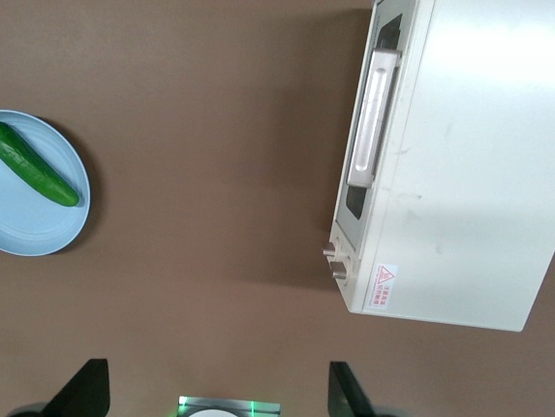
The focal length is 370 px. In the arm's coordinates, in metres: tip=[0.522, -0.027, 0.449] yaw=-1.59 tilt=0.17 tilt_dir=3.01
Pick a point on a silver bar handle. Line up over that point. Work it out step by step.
Silver bar handle: pixel (384, 62)
Where the gripper would land: (249, 182)
Gap right in the picture ≈ 0.135 m
Gap up in the picture ≈ 0.146 m
Picture right, in the arm's axes = (cos(yaw), sin(yaw)) = (cos(-1.59), sin(-1.59)) = (-0.019, -1.000)
Picture up, in the arm's axes = (-sin(yaw), cos(yaw)) = (1.000, -0.019)
Move = gap right × picture right + gap up × picture up = 0.135 × (-0.019, -1.000) + 0.146 × (1.000, -0.019) = (0.143, -0.138) m
Target = tip + move = (0.522, -0.027) + (0.143, -0.138) = (0.665, -0.165) m
Length of the move = √(0.143² + (-0.138)²) = 0.199 m
Lined up to begin with (within 0.02 m)? 0.199 ≥ 0.02, so no
